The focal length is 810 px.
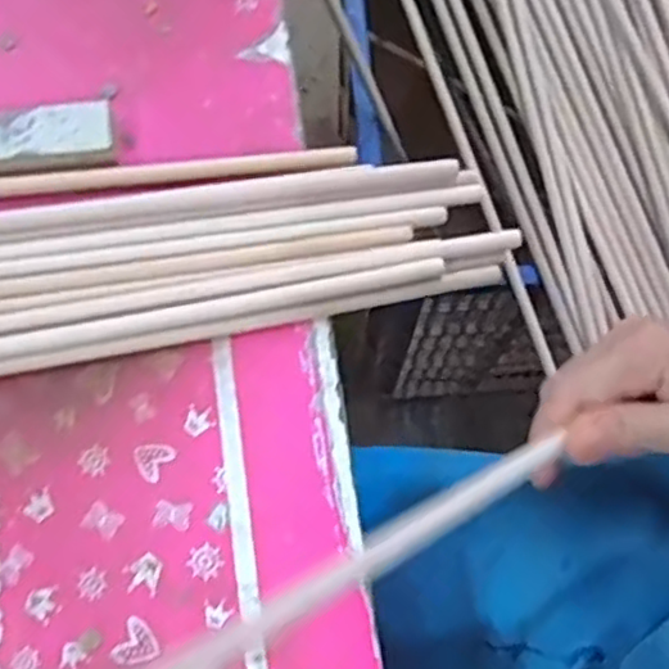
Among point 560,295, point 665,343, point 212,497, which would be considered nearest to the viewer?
point 665,343

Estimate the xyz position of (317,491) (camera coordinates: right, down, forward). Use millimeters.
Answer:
(-8, 79, 404)

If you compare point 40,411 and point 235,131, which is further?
point 235,131

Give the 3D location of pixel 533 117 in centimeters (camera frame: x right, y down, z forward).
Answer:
(18.2, -19.7, 74.5)

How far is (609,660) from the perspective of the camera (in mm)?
429

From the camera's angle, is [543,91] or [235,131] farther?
[543,91]

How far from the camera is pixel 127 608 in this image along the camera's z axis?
38.7 centimetres

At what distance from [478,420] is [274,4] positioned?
0.70 m

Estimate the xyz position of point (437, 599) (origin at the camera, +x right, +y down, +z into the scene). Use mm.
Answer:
(59, 153, 457)

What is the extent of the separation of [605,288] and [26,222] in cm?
47.2

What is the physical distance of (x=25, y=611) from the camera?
1.270ft

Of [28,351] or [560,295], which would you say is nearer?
[28,351]

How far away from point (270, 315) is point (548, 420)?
0.503ft

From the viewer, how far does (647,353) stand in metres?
0.36

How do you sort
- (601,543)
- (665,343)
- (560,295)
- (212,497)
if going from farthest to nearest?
(560,295)
(601,543)
(212,497)
(665,343)

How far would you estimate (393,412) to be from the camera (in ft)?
3.53

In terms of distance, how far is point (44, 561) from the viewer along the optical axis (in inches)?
15.57

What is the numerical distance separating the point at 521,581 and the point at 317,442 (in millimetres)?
152

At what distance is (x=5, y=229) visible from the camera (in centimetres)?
44.2

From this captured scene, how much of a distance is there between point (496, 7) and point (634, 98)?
0.530ft

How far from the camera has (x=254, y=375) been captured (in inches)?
16.71

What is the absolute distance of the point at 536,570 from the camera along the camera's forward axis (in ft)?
1.51

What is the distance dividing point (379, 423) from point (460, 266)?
0.66 meters
